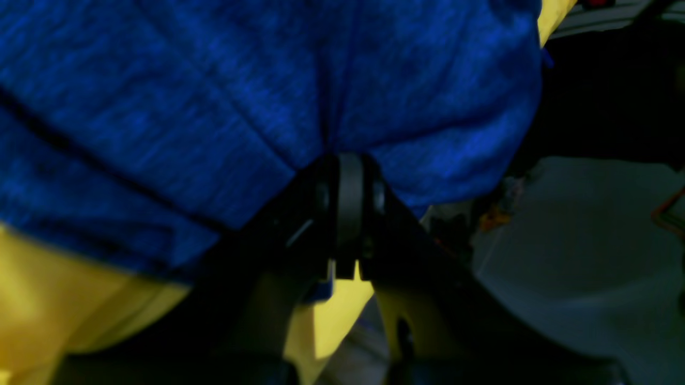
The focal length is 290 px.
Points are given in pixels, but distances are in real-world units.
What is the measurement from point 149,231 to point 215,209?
0.064ft

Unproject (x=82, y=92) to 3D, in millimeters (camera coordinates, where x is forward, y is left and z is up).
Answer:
(73, 68, 26)

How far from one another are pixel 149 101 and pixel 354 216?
6.9cm

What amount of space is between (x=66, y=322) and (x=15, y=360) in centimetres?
1.3

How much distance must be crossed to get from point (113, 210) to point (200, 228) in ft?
0.078

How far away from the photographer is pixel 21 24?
6.4 centimetres

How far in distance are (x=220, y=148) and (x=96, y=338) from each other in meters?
0.065

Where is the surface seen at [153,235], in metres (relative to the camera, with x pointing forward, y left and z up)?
(0.088, 0.059, -0.012)

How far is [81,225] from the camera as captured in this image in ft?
0.253

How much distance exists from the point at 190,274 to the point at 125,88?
2.30 inches

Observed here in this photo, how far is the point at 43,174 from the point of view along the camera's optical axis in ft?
0.234

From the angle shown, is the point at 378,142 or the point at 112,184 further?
the point at 378,142

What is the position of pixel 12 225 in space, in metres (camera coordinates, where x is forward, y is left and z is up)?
(0.069, 0.082, -0.007)

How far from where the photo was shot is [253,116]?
0.098 meters

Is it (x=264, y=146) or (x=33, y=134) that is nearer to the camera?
(x=33, y=134)

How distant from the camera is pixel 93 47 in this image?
73 mm

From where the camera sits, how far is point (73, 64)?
7.1cm

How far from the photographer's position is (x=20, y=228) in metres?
0.070

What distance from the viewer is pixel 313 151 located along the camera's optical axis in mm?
113

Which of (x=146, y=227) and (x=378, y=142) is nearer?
(x=146, y=227)

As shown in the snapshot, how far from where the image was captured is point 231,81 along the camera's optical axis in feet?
0.306
